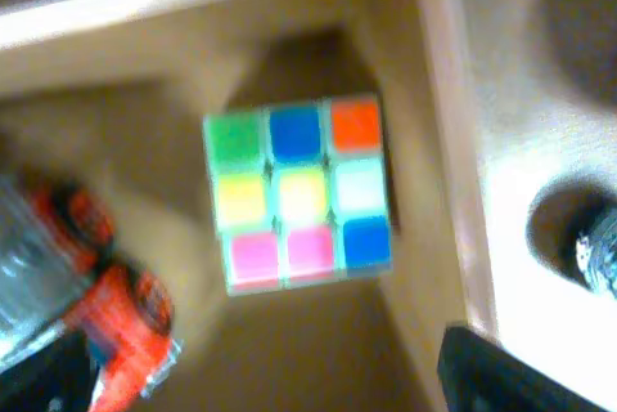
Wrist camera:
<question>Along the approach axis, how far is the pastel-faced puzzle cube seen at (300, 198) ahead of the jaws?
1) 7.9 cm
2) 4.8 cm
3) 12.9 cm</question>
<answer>2)</answer>
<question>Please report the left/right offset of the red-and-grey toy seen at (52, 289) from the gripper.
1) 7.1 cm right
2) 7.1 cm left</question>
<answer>2)</answer>
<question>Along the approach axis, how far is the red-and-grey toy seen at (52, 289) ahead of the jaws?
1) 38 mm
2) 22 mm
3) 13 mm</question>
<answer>1)</answer>
